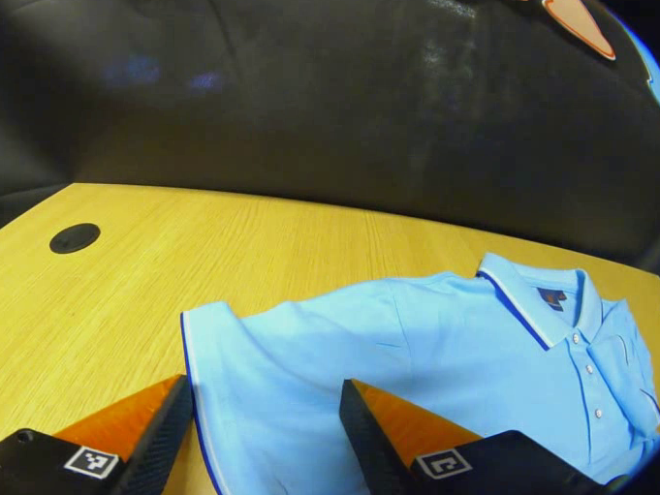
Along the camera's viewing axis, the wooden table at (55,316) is 129 mm out.
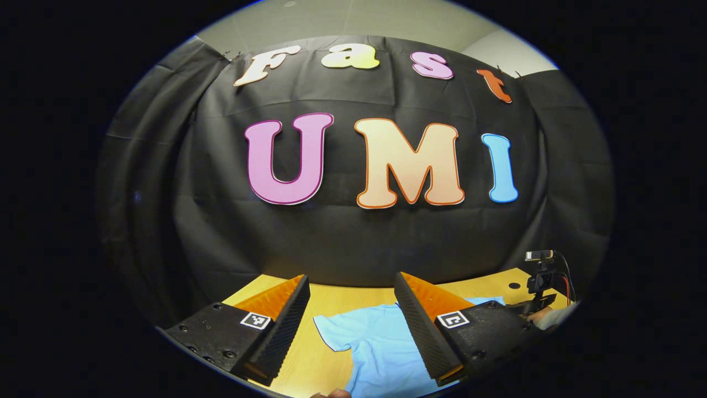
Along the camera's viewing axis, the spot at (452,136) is 467 mm out.
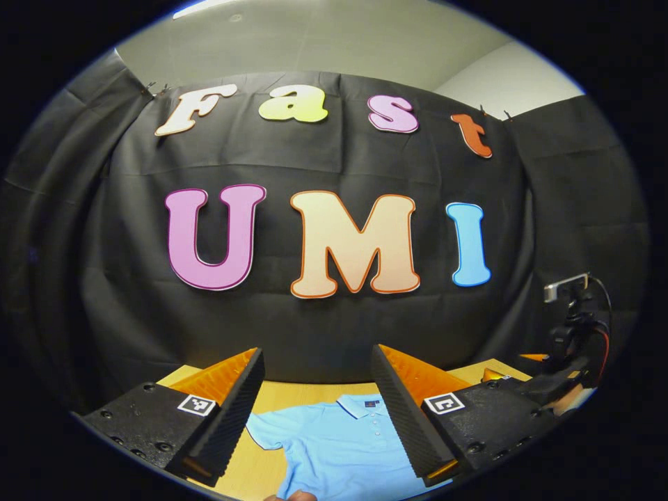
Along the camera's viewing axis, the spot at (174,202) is 492 mm out.
